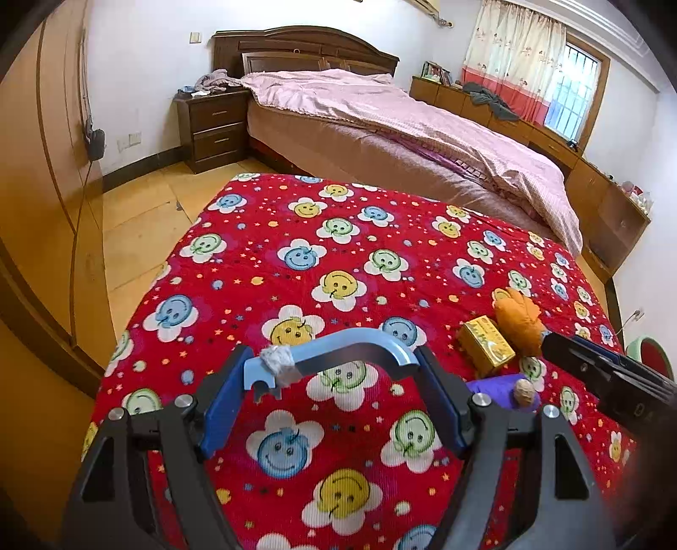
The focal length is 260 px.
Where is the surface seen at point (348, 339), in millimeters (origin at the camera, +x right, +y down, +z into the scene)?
(5, 24, 106)

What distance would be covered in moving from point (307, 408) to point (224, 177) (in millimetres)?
1591

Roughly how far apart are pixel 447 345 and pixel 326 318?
90 mm

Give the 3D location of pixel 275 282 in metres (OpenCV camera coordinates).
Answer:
(-0.044, 0.002, 0.189)

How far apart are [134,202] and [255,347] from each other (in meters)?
1.597

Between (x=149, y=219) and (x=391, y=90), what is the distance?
219.0 centimetres

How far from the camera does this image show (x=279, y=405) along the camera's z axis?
0.129 metres

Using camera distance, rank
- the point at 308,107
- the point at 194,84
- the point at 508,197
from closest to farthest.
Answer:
the point at 508,197 < the point at 308,107 < the point at 194,84

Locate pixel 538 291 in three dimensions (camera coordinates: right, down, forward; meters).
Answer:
(0.231, 0.013, 0.231)

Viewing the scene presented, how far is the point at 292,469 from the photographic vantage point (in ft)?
0.348

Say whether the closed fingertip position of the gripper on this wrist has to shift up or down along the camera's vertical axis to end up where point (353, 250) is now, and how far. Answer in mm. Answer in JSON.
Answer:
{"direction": "up", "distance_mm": 60}

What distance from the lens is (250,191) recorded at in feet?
0.904

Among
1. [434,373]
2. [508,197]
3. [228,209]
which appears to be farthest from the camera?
[508,197]

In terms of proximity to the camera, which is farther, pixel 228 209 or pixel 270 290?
pixel 228 209

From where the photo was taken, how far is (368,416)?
5.14 inches

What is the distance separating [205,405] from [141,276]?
3.474 ft

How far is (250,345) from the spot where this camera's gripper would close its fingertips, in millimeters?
56

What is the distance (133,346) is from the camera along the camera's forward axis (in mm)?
131

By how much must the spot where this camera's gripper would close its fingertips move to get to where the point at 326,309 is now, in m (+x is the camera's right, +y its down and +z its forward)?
(-0.006, -0.014, 0.049)

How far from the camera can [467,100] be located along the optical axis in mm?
2250

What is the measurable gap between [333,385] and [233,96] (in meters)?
1.700

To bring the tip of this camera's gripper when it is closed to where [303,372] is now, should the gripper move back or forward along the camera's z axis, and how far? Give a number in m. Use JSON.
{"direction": "back", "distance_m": 0.029}

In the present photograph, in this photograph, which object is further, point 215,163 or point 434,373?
point 215,163

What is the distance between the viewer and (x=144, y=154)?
128.3cm

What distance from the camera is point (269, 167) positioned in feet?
4.840

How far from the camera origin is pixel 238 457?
105mm

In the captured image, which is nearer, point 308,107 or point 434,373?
point 434,373
